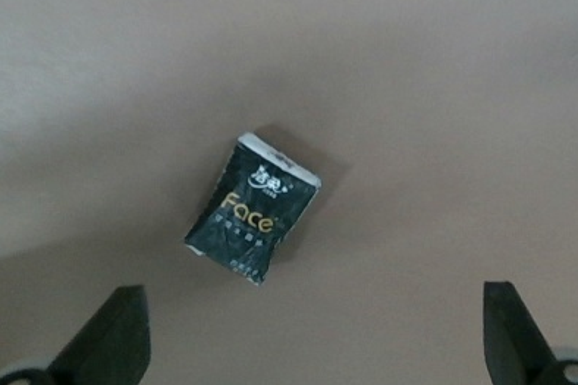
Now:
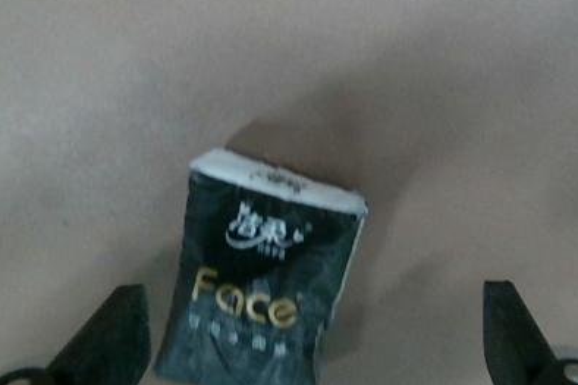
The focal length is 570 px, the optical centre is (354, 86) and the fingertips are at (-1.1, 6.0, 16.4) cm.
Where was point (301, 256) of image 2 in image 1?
[283, 199]
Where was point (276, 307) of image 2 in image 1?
[263, 221]
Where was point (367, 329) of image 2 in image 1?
[301, 250]
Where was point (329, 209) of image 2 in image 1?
[303, 180]
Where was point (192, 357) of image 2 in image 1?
[211, 236]
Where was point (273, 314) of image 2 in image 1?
[261, 224]
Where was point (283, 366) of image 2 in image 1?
[257, 252]
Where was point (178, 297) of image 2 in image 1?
[212, 203]
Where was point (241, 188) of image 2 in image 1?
[262, 158]
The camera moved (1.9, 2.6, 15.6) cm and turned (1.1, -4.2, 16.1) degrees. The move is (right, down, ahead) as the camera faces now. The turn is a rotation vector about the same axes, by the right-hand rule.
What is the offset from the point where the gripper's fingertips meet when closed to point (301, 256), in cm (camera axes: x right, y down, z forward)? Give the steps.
Match in image 1: (283, 199)
Lens distortion: small
Without the rotation = (283, 199) rotated by (-1.1, 4.2, -16.1) degrees = (360, 219)
Shift in x = 360 − 301 = 59 px
Pixels from centre = 360 − 354 = 6 px
Depth = (focal length × move right − pixels from centre × move ahead) / shift = (570 × 1.9 − 6 × 15.6) / 59 = (1083 − 93.6) / 59 = 989.4 / 59 = 16.8 cm
Right of the camera = (x − centre x) × depth / focal length = (301 − 354) × 16.8 / 570 = -1.6 cm
Down from the camera = (y − centre y) × depth / focal length = (256 − 86) × 16.8 / 570 = 5.0 cm
Offset = (right, down, depth) − fingertips = (-1.6, 5.0, 16.8) − (-1.1, 6.0, 16.4) = (-0.5, -1.0, 0.4) cm
If I closed now, would that point be between the fingertips? yes
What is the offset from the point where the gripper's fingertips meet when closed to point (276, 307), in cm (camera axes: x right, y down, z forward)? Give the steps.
Match in image 1: (263, 221)
Lens distortion: small
Without the rotation = (263, 221) rotated by (-1.1, 4.2, -16.1) degrees = (347, 246)
Shift in x = 347 − 276 = 71 px
Pixels from centre = 347 − 354 = -7 px
Depth = (focal length × move right − pixels from centre × move ahead) / shift = (570 × 1.9 − (-7) × 15.6) / 71 = (1083 − (-109.2)) / 71 = 1192.2 / 71 = 16.8 cm
Right of the camera = (x − centre x) × depth / focal length = (276 − 354) × 16.8 / 570 = -2.3 cm
Down from the camera = (y − centre y) × depth / focal length = (307 − 86) × 16.8 / 570 = 6.5 cm
Offset = (right, down, depth) − fingertips = (-2.3, 6.5, 16.8) − (-1.1, 6.0, 16.4) = (-1.2, 0.5, 0.4) cm
If I closed now, would that point be between the fingertips? yes
